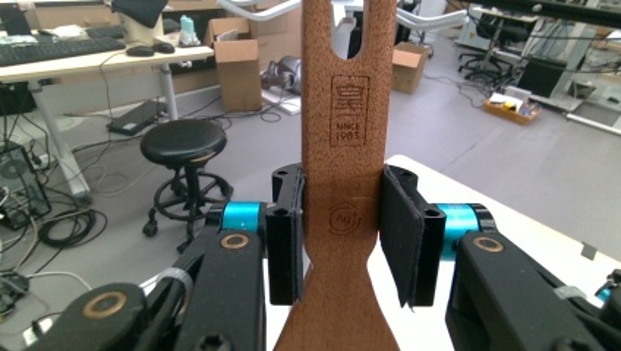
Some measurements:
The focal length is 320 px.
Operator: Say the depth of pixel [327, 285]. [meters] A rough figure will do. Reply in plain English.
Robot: Looks like 0.09 metres.
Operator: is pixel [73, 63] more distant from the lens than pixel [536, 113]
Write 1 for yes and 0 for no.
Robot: 0
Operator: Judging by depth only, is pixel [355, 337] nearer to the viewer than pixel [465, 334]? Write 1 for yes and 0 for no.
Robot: 0
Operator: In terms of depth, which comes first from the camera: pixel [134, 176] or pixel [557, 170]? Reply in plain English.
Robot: Going with pixel [134, 176].
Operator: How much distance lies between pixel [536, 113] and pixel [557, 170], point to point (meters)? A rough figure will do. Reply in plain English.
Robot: Somewhere around 0.89 metres.
